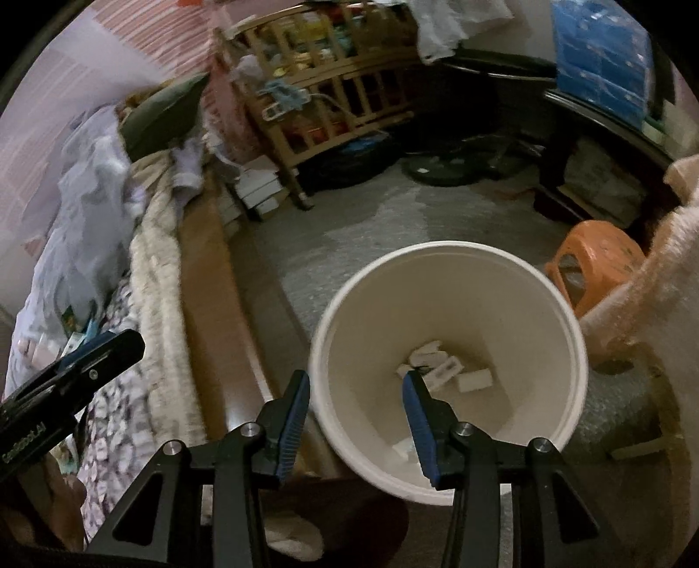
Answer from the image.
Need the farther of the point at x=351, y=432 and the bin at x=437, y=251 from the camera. The bin at x=437, y=251.
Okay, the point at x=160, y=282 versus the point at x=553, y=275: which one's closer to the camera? The point at x=160, y=282.
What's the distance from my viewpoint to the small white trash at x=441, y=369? 0.414 m.
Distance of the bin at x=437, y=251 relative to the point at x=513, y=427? 0.247 m.
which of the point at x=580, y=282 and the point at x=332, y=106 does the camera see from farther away The point at x=332, y=106.
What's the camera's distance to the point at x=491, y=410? 0.363 m.
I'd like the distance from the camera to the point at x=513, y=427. 0.282 m.
